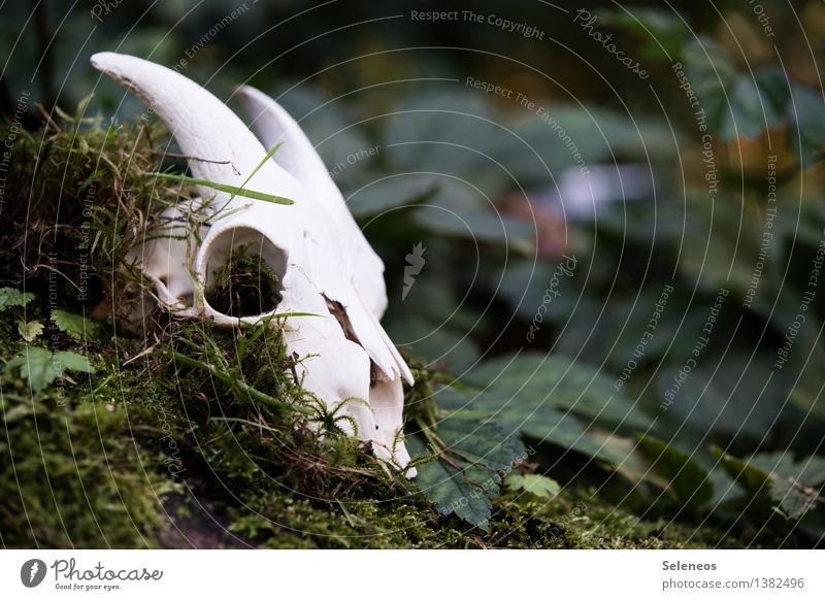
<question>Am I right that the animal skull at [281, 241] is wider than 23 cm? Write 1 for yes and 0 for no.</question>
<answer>0</answer>
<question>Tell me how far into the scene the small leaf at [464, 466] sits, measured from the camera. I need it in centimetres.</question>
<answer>about 53.5 cm</answer>
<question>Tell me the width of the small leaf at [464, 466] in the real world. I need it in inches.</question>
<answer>about 1.9 in</answer>
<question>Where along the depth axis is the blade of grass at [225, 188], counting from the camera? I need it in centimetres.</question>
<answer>about 51.2 cm</answer>
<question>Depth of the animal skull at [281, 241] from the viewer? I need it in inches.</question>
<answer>about 20.1 in</answer>
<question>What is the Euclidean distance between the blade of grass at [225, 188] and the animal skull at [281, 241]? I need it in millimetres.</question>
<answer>about 36 mm</answer>
